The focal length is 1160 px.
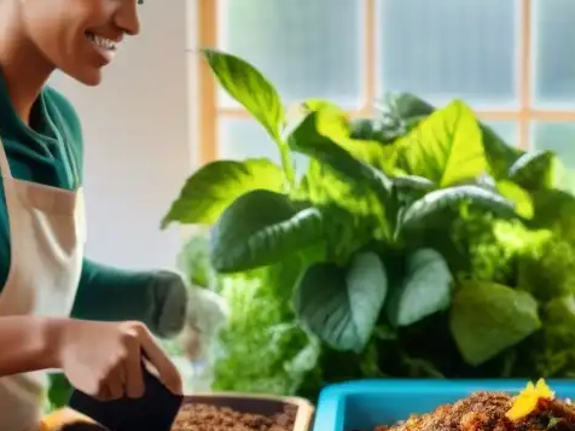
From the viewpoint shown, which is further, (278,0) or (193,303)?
(278,0)

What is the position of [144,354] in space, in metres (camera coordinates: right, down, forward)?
(-0.12, 0.12, 0.97)

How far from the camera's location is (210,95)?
2610 mm

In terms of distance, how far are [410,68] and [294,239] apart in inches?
49.4

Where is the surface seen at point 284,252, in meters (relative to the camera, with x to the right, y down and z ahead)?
(0.00, 0.05, 1.43)

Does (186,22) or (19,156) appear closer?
(19,156)

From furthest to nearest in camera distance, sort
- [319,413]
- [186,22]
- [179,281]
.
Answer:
[186,22], [179,281], [319,413]

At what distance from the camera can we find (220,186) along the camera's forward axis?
160 centimetres

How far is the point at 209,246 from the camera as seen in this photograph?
1545mm

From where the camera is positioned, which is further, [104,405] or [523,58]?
[523,58]

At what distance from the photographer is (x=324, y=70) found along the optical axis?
8.66ft

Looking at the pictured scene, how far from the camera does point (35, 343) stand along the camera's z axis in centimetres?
95

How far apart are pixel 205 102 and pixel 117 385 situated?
1716 millimetres

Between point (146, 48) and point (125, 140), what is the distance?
199 mm

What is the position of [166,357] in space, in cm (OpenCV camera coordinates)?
(-10, 12, 97)

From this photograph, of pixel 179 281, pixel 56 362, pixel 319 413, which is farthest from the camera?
pixel 179 281

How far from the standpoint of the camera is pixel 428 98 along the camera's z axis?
2607 millimetres

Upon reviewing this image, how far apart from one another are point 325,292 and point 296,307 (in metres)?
0.04

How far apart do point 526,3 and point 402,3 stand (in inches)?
10.8

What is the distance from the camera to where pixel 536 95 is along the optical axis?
2571mm

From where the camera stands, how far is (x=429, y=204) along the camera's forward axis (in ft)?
4.67

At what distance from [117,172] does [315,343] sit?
1128mm

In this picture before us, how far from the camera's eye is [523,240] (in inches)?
61.4
